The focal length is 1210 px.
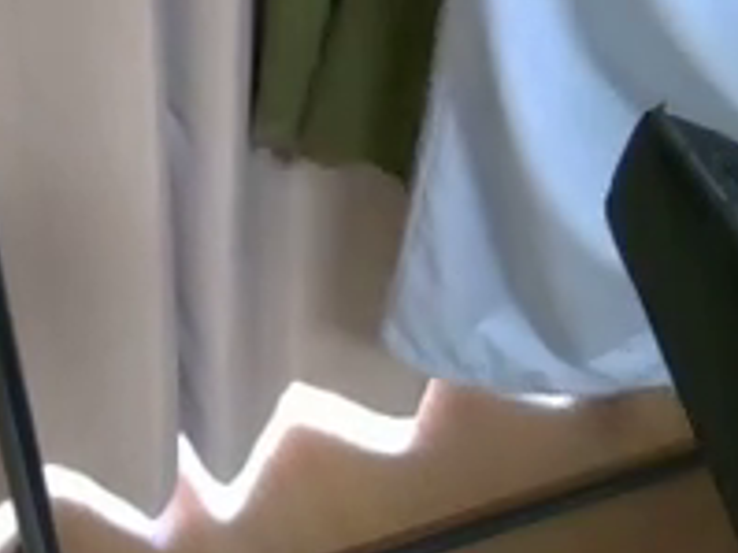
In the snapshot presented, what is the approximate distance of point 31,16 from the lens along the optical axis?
0.731 m

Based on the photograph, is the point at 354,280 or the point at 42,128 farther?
the point at 354,280

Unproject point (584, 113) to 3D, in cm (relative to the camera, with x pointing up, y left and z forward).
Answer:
(9.0, -11.2, 70.7)

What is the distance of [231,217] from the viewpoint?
92.5cm

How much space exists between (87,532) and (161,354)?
24.8 centimetres

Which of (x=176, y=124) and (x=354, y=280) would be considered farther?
(x=354, y=280)

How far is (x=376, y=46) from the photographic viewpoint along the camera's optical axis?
84.0 cm

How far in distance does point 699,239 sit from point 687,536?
1.110 m

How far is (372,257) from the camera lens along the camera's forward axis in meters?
1.094

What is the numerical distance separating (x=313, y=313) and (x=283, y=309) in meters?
0.037

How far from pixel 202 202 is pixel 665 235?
0.739m

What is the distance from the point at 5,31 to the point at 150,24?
92mm

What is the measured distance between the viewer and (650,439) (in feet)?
4.247

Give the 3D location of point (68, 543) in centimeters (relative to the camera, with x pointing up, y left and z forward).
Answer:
(-25.8, 28.9, 114.6)

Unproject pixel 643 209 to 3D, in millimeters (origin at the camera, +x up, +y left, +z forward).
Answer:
(10, -39, 196)

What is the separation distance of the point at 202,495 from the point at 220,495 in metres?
0.018

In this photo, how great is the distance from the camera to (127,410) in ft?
3.511

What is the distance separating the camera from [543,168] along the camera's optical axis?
719 mm

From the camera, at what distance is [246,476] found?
121.2cm

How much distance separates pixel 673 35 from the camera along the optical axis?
644mm
